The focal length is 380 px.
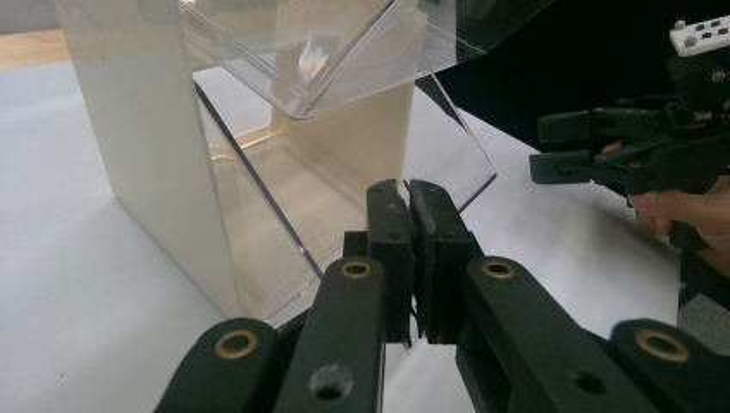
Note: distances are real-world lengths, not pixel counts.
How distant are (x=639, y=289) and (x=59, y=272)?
1.220ft

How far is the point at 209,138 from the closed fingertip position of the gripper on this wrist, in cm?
7.3

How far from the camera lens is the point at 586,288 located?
0.872 ft

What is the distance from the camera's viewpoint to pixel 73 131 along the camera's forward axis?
0.260 metres

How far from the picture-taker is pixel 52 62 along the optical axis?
0.310m

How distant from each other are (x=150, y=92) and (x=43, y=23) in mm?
381

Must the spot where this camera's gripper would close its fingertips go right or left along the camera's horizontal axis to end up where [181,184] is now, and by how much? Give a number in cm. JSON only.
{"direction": "left", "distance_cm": 8.4}

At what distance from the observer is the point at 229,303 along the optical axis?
179 millimetres

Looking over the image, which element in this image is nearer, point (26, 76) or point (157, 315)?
point (157, 315)

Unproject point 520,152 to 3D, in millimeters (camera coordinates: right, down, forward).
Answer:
(158, -55, 379)

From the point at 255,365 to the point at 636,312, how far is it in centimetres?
29.5

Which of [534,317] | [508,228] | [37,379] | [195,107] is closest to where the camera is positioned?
[534,317]

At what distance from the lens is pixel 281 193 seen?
258 millimetres

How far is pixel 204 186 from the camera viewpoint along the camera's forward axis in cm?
13.8

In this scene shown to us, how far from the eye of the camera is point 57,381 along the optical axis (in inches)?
6.17

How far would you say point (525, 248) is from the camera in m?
0.281

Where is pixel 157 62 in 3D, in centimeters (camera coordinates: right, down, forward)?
(-6.7, -4.7, 12.0)

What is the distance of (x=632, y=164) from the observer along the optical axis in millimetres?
236

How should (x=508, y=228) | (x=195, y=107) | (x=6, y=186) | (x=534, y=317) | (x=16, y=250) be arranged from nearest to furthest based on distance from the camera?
(x=534, y=317) → (x=195, y=107) → (x=16, y=250) → (x=6, y=186) → (x=508, y=228)

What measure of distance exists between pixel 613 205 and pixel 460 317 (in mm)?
338

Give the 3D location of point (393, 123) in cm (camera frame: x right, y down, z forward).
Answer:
(1.8, -5.2, 23.4)

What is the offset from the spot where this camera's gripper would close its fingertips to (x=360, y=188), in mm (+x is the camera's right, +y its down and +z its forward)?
(-13, -15, 161)

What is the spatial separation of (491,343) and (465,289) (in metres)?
0.013

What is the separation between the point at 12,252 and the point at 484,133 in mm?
383

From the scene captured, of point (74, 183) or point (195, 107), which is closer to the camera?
point (195, 107)

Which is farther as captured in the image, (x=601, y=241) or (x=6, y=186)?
(x=601, y=241)

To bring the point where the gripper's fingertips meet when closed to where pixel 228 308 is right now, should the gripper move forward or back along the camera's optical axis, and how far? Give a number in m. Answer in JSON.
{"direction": "forward", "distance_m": 0.072}
